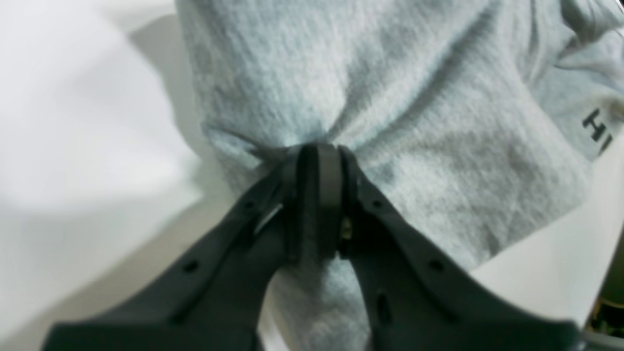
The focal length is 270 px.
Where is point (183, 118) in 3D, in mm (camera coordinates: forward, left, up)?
(113, 57, 26)

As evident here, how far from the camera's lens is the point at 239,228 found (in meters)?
0.072

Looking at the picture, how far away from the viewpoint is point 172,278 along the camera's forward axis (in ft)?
0.186

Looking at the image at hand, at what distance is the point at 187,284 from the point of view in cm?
5.5

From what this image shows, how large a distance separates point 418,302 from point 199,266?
50 millimetres

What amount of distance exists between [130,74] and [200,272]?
9.4 cm

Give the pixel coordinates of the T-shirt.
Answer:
(389, 122)

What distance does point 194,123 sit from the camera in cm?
11.3

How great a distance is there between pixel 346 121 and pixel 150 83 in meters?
0.084

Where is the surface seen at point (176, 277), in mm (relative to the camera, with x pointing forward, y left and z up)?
(57, 30, -21)

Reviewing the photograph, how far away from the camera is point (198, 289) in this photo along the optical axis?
2.13 inches

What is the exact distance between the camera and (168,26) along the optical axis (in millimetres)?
111

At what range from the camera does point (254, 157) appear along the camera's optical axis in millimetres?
109

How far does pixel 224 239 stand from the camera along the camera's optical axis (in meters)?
0.068

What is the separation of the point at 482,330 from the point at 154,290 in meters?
0.061
